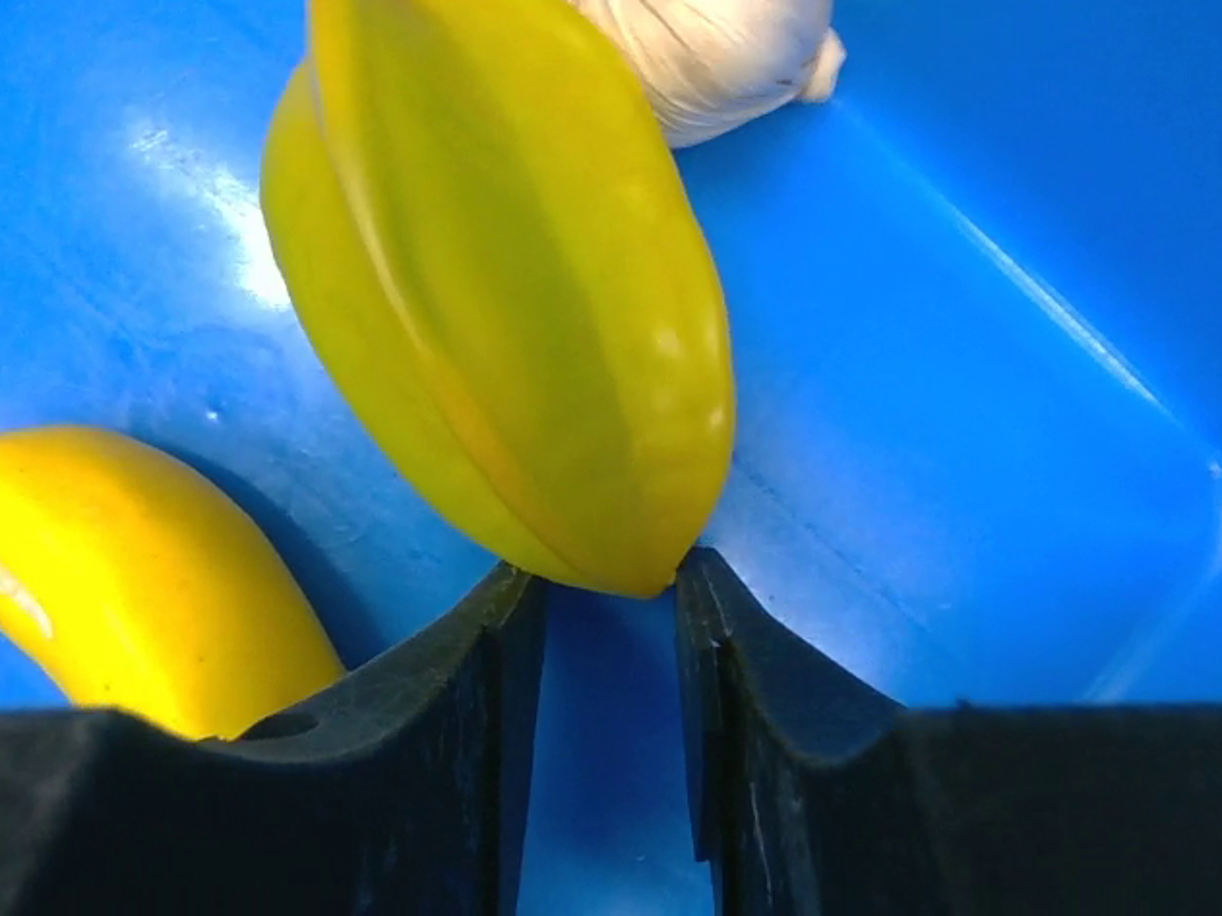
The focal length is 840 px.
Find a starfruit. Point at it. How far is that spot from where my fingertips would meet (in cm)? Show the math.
Where the fingertips would meet: at (612, 560), depth ≈ 14.9 cm
Starfruit: at (492, 256), depth ≈ 9.7 cm
Forward = object depth - fingertip depth = 9.7 - 14.9 = -5.2 cm
Right of the fingertips ≈ -1.1 cm
Down from the fingertips ≈ -4.1 cm
Straight-line distance = √(forward² + right² + down²) = √((-5.2)² + (-1.1)² + (-4.1)²) = 6.7 cm
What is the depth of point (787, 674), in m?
0.087
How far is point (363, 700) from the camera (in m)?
0.080
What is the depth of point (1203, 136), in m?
0.117
